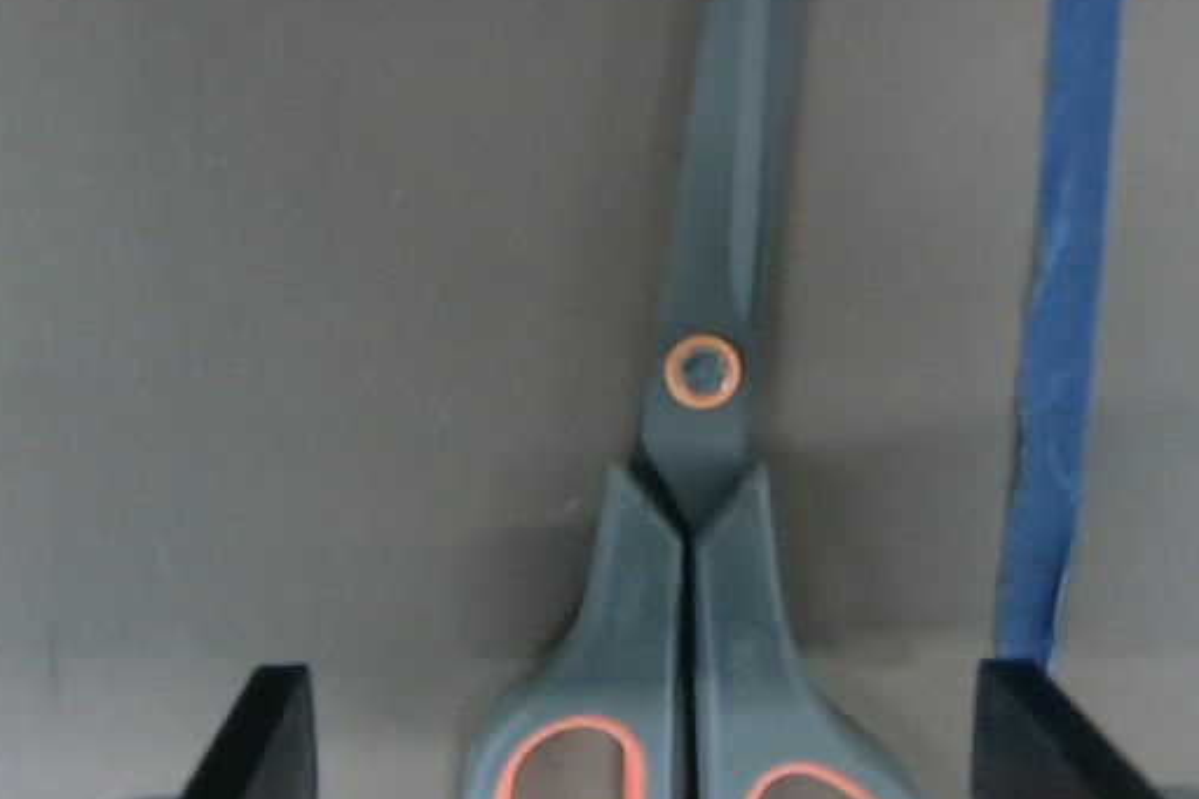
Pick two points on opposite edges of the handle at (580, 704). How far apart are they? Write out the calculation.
True span ≈ 2.8 cm
Endpoints: (499, 704), (677, 704)
Apparent span = 677 − 499 = 178 px
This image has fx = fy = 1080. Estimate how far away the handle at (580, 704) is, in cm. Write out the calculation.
Depth = focal length × true span ÷ apparent span = 1080 × 2.8 ÷ 178 = 17.0 cm
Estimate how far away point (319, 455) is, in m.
0.169
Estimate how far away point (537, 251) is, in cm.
16.2
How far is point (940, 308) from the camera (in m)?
0.162
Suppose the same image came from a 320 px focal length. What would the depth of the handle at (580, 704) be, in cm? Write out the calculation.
Depth = focal length × true span ÷ apparent span = 320 × 2.8 ÷ 178 = 5.0 cm
